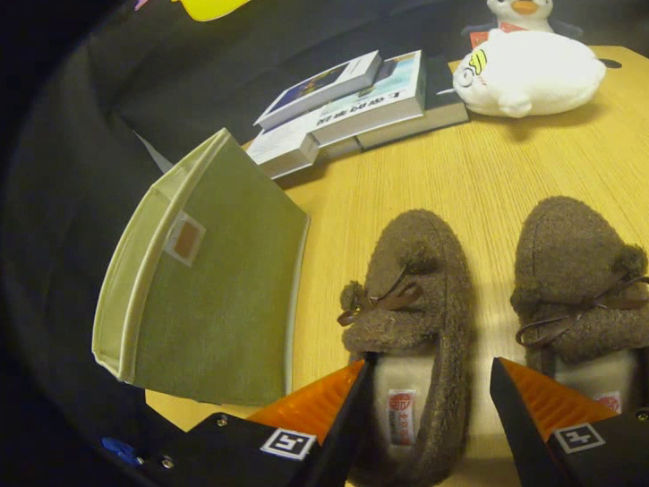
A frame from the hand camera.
### Does point (553,318) appear closer to the camera than point (388,206) in this picture?
a. No b. Yes
b.

### Estimate the camera's range to point (591,253).
a. 67 mm b. 106 mm c. 43 mm
b.

### Give an estimate of the distance between point (591,253) and point (512,115).
a. 916 mm b. 212 mm c. 102 mm d. 441 mm
b.

### Point (608,353) vs point (512,115): is the first one nearer the camera?
a. Yes b. No
a.

### Please compare point (354,378) and point (594,173) and say which is nearer to the camera.
a. point (594,173) b. point (354,378)
b.

### Estimate how far point (594,173) lies from point (553,318) in the physical scene.
a. 360 mm b. 202 mm
b.

### Please give distance of point (354,378) from point (608,353).
a. 122 mm b. 59 mm
a.

